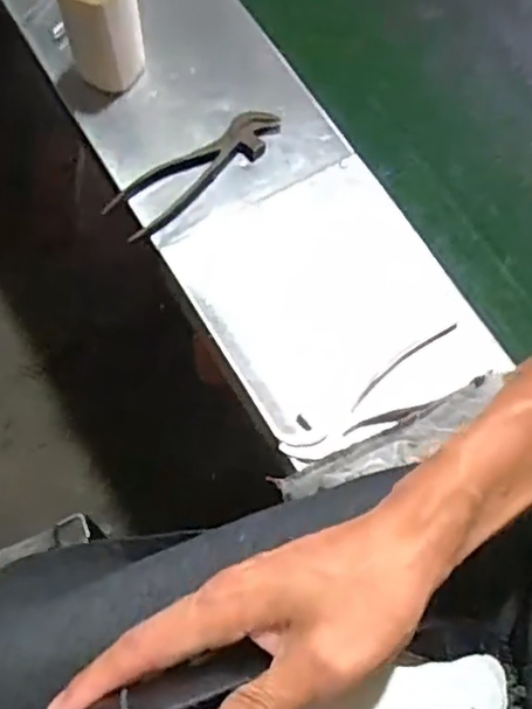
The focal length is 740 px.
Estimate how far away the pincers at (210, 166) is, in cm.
72.3
